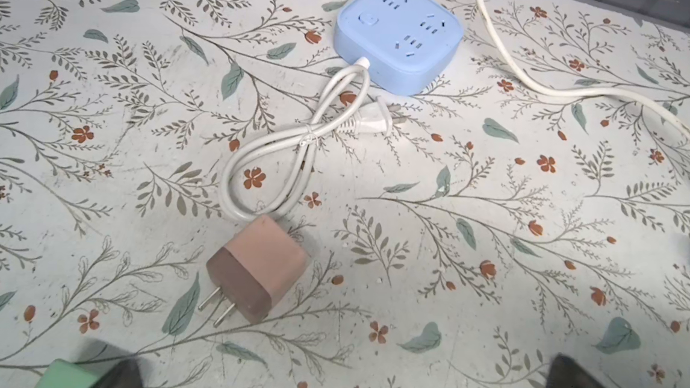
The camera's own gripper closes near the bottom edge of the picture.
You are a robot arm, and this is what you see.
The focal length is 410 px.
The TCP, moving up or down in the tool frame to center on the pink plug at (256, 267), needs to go 7.4 centimeters down.
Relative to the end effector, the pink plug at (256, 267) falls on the left.
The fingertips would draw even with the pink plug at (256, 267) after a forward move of 11.9 centimeters.
